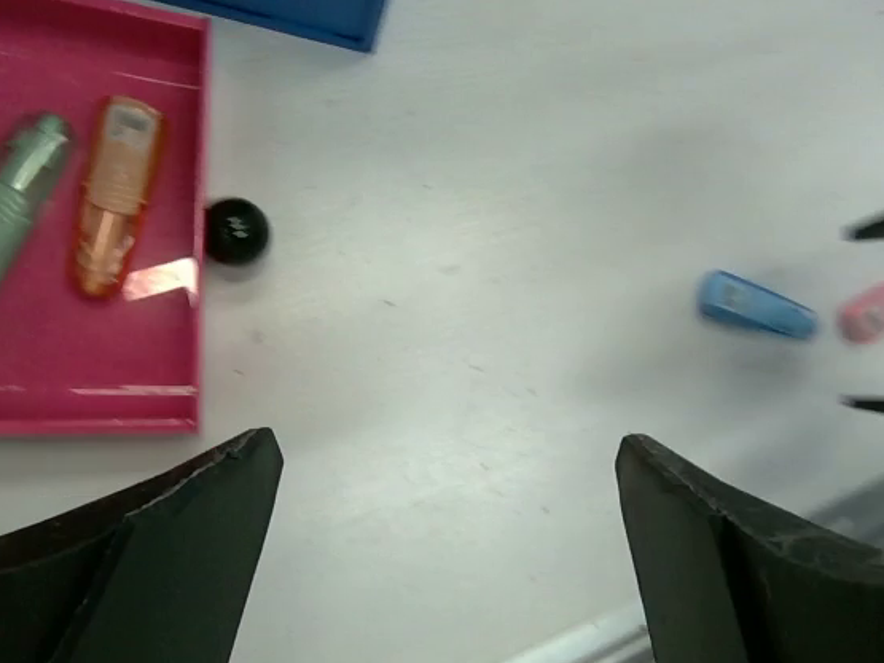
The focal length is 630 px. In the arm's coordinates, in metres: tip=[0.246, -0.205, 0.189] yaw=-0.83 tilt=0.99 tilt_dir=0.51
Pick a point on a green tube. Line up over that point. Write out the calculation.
Green tube: pixel (10, 203)
Going straight down, the gripper lands at: (342, 429)
Gap right in the picture ≈ -0.137 m
Gap up in the picture ≈ 0.090 m
Picture right, in the arm's axes = (cos(yaw), sin(yaw)) = (cos(-0.83), sin(-0.83)) = (0.675, -0.738)
Picture up, in the arm's axes = (-sin(yaw), cos(yaw)) = (0.738, 0.675)
Move = gap right · picture right + gap up · picture up = -0.137 · (0.675, -0.738) + 0.090 · (0.738, 0.675) = (-0.026, 0.162) m
New position = tip + move = (0.246, -0.205) + (-0.026, 0.162) = (0.220, -0.043) m
Length of the move = √((-0.026)² + 0.162²) = 0.164 m
Lined up already (within 0.02 m)? 0.164 ≥ 0.02, so no
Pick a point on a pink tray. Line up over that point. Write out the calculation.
Pink tray: pixel (66, 346)
Going straight down, the gripper lands at: (342, 429)
Gap right in the picture ≈ -0.120 m
Gap up in the picture ≈ 0.035 m
Picture right, in the arm's axes = (cos(yaw), sin(yaw)) = (cos(-0.83), sin(-0.83)) = (0.675, -0.738)
Picture up, in the arm's axes = (-sin(yaw), cos(yaw)) = (0.738, 0.675)
Move = gap right · picture right + gap up · picture up = -0.120 · (0.675, -0.738) + 0.035 · (0.738, 0.675) = (-0.055, 0.112) m
New position = tip + move = (0.246, -0.205) + (-0.055, 0.112) = (0.191, -0.093) m
Length of the move = √((-0.055)² + 0.112²) = 0.125 m
Lined up already (within 0.02 m)? 0.125 ≥ 0.02, so no
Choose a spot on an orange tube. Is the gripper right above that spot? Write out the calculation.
Orange tube: pixel (118, 193)
Going straight down, the gripper lands at: (342, 429)
Gap right in the picture ≈ -0.099 m
Gap up in the picture ≈ 0.099 m
Picture right, in the arm's axes = (cos(yaw), sin(yaw)) = (cos(-0.83), sin(-0.83)) = (0.675, -0.738)
Picture up, in the arm's axes = (-sin(yaw), cos(yaw)) = (0.738, 0.675)
Move = gap right · picture right + gap up · picture up = -0.099 · (0.675, -0.738) + 0.099 · (0.738, 0.675) = (0.006, 0.140) m
New position = tip + move = (0.246, -0.205) + (0.006, 0.140) = (0.252, -0.065) m
Length of the move = √(0.006² + 0.140²) = 0.140 m
Lined up (within 0.02 m)? 0.140 ≥ 0.02, so no
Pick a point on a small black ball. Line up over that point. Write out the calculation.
Small black ball: pixel (236, 230)
Going straight down, the gripper lands at: (342, 429)
Gap right in the picture ≈ -0.051 m
Gap up in the picture ≈ 0.085 m
Picture right, in the arm's axes = (cos(yaw), sin(yaw)) = (cos(-0.83), sin(-0.83)) = (0.675, -0.738)
Picture up, in the arm's axes = (-sin(yaw), cos(yaw)) = (0.738, 0.675)
Move = gap right · picture right + gap up · picture up = -0.051 · (0.675, -0.738) + 0.085 · (0.738, 0.675) = (0.028, 0.095) m
New position = tip + move = (0.246, -0.205) + (0.028, 0.095) = (0.274, -0.110) m
Length of the move = √(0.028² + 0.095²) = 0.099 m
Lined up already (within 0.02 m)? 0.099 ≥ 0.02, so no
